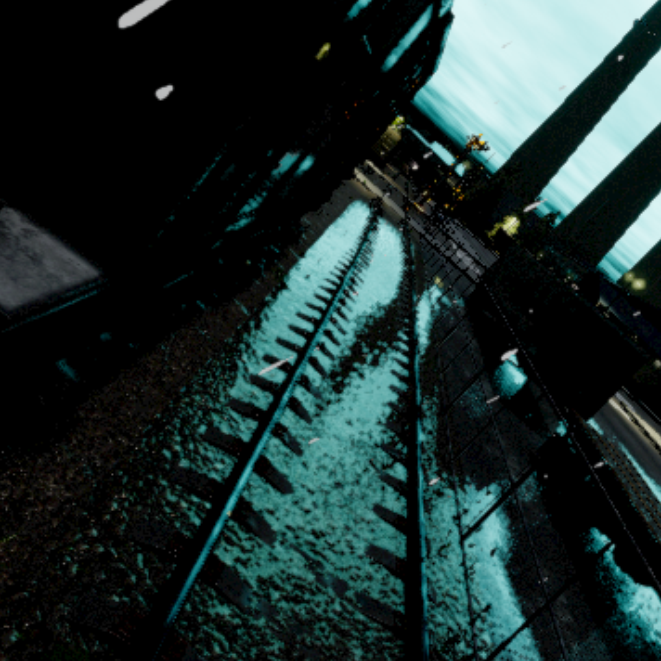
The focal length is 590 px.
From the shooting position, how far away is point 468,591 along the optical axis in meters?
6.84

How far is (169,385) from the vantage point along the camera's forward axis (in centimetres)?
643

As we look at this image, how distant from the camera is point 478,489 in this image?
32.3 ft

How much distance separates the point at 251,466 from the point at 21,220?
9.42 feet

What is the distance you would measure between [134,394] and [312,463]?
2.06m

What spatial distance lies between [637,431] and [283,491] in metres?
38.1

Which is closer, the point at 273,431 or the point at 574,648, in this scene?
the point at 273,431

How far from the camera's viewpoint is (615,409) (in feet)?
127

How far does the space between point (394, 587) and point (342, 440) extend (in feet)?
7.15

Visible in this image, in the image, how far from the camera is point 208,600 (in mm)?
4463

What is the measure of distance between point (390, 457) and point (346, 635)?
3.40m

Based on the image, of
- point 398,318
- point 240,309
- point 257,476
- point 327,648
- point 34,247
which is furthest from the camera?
point 398,318

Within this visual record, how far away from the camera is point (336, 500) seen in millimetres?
6551

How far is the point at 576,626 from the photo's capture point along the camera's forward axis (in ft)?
29.4

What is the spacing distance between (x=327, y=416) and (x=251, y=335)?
164 centimetres

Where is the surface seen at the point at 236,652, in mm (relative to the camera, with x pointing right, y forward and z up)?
(-590, 4272, -2172)

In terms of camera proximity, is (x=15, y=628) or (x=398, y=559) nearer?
(x=15, y=628)

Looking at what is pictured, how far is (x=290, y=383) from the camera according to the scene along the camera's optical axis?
294 inches

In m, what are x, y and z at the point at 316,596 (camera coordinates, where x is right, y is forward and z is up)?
(-0.08, 5.21, -2.25)

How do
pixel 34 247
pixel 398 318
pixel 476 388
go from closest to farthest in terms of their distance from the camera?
pixel 34 247 → pixel 398 318 → pixel 476 388

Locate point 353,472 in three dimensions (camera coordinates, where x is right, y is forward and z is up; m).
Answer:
(0.33, 7.29, -1.72)

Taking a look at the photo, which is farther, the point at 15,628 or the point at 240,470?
the point at 240,470

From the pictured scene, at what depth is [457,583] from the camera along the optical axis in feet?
22.5
